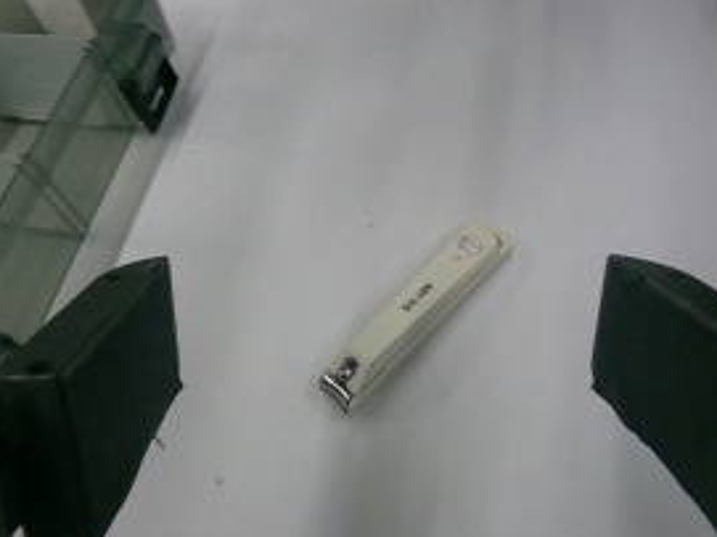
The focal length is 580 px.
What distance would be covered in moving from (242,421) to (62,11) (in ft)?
0.612

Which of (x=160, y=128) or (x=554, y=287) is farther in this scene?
(x=160, y=128)

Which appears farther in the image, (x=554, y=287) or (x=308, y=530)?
(x=554, y=287)

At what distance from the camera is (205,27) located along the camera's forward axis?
24.2cm

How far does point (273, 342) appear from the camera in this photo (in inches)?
6.72

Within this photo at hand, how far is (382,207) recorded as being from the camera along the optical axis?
0.191 metres

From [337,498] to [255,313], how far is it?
5.9cm

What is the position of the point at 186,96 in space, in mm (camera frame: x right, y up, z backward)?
(-68, 68, -223)

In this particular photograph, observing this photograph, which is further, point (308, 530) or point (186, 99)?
point (186, 99)

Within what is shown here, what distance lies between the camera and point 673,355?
0.082m

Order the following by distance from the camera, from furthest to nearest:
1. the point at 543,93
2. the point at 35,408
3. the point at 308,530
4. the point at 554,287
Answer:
the point at 543,93 → the point at 554,287 → the point at 308,530 → the point at 35,408

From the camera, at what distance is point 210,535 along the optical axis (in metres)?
0.147

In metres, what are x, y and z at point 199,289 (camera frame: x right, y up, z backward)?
(-0.051, -0.007, -0.181)

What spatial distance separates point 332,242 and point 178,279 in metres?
0.051

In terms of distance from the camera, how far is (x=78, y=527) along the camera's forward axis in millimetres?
69

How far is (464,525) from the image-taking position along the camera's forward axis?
0.144 m

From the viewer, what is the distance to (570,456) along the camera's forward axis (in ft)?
0.495

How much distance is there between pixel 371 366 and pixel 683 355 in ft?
0.272

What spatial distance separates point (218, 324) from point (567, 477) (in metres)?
0.106

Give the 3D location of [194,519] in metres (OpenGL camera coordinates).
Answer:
(-0.043, -0.065, -0.149)

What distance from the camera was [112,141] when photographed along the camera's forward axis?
0.654 ft

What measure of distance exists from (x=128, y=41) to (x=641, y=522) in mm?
208

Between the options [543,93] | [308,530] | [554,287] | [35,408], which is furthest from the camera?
[543,93]
